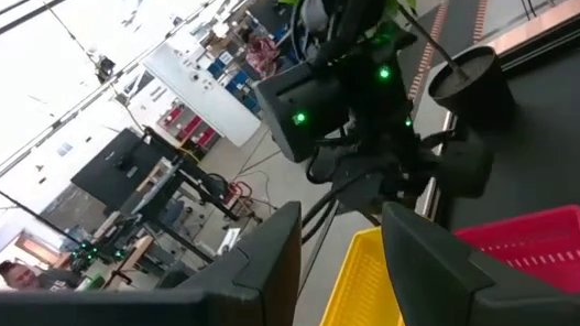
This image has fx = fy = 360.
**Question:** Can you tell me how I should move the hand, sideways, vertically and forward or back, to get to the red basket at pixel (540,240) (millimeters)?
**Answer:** Right by 210 millimeters; down by 137 millimeters; forward by 193 millimeters

